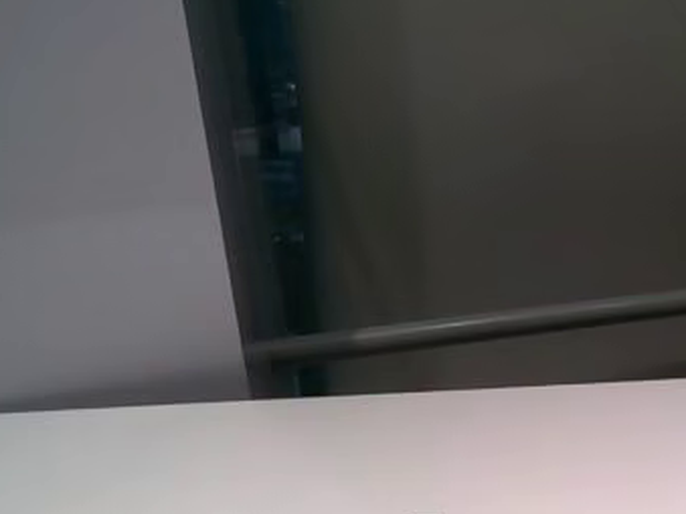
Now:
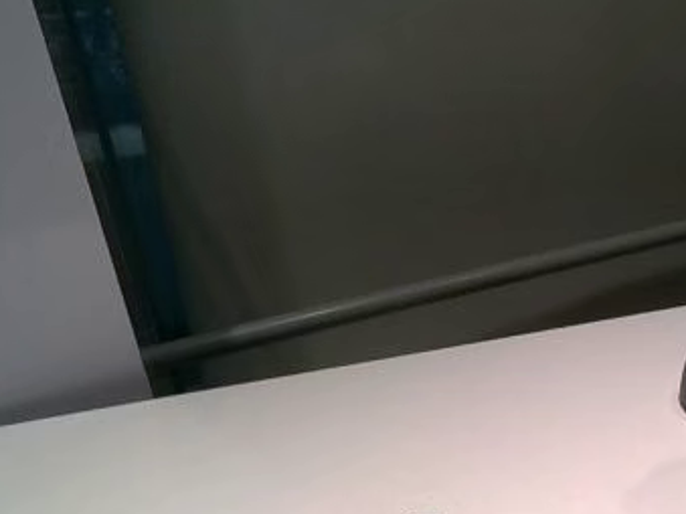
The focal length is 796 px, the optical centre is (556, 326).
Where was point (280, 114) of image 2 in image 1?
[444, 105]
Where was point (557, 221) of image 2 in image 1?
out of view
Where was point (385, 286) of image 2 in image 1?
[533, 304]
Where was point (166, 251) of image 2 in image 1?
[311, 241]
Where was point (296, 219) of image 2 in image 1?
[447, 220]
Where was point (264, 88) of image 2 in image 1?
[430, 75]
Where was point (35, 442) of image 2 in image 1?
[114, 429]
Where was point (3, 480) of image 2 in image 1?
[64, 471]
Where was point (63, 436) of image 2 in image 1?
[145, 427]
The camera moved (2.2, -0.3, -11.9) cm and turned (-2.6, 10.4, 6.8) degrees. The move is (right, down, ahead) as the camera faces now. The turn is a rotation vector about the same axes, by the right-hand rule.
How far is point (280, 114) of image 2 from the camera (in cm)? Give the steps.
In image 1: (444, 105)
Lens distortion: small
Corrected for the turn = (444, 105) rotated by (2.6, -10.4, -6.8) degrees = (259, 79)
Disparity in y = 79 - 114 = -35 px
Pixels from centre = 79 - 326 = -247 px
Depth = (focal length * move down - pixels from centre * move ahead) / disparity = (796 * (-0.3) - (-247) * (-11.9)) / (-35) = (-238.8 - 2939.3) / (-35) = -3178.1 / (-35) = 90.8 cm
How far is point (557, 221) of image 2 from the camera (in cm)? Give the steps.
In image 1: out of view, so can't triangulate
Depth ≈ 111.5 cm
